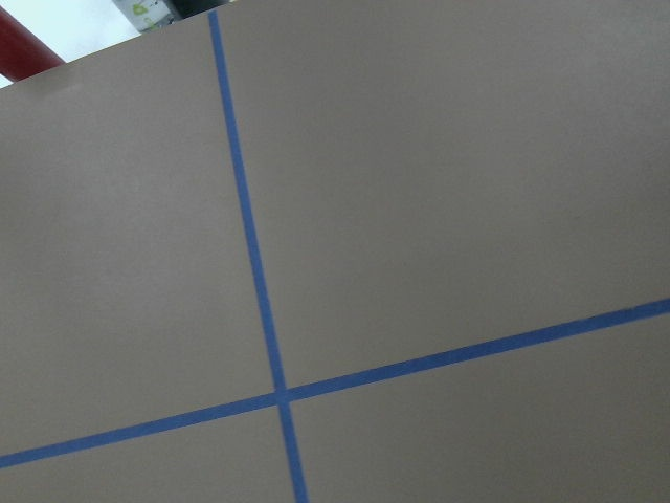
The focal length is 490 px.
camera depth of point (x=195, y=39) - 49.1 centimetres
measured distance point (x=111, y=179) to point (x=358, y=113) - 24.5 centimetres
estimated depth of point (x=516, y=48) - 41.6 centimetres
